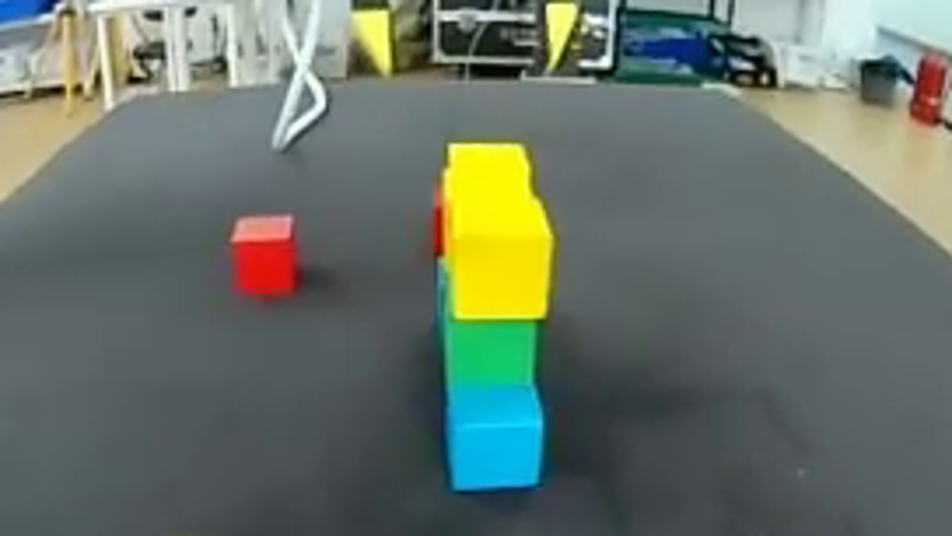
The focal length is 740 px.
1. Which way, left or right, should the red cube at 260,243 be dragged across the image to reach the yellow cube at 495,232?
right
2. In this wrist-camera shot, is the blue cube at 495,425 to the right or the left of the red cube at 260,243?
right
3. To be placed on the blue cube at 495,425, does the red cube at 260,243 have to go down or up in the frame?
down
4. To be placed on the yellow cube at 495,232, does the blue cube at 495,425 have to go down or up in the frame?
up
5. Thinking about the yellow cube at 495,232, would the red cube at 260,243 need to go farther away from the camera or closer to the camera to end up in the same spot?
closer
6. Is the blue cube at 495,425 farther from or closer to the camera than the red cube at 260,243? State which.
closer
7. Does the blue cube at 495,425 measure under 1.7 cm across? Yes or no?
no
